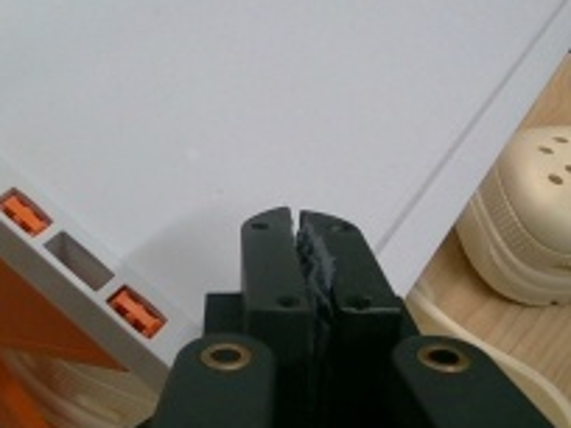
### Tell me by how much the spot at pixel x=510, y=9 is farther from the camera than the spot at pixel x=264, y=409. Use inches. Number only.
5.5

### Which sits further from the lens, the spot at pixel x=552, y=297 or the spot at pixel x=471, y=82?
spot at pixel x=552, y=297

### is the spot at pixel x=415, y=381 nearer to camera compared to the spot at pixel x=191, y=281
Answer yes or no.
yes

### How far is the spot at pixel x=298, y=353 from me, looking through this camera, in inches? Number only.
3.1

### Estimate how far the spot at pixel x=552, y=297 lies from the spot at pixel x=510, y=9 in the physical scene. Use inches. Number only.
8.4

